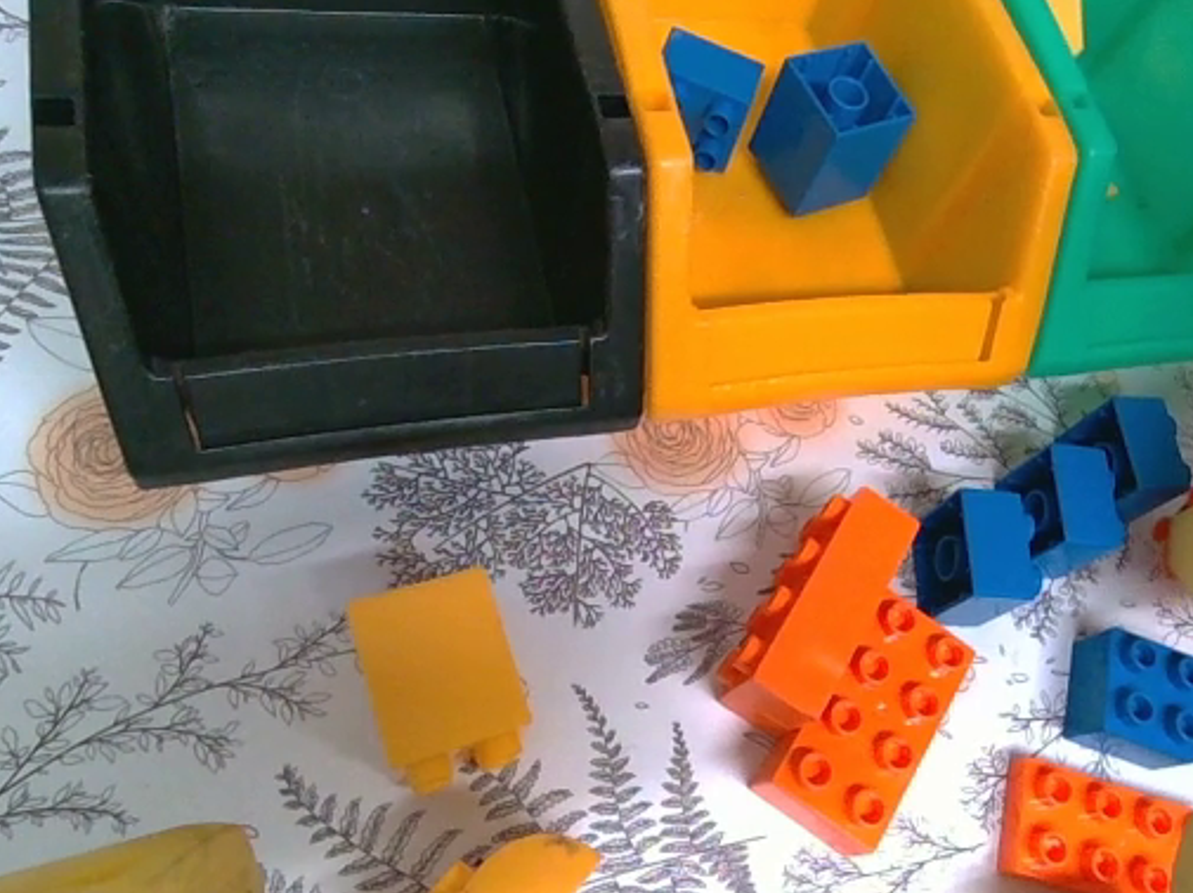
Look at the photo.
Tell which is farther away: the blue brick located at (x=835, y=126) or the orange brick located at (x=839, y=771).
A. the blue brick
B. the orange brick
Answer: A. the blue brick
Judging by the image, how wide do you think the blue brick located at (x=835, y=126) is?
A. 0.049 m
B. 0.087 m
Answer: A. 0.049 m
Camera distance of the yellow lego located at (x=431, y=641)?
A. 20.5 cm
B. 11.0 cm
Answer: A. 20.5 cm
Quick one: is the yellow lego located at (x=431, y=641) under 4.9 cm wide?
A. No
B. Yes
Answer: B. Yes
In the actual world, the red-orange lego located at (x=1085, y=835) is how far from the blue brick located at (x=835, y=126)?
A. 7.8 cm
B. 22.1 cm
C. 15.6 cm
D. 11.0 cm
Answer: B. 22.1 cm
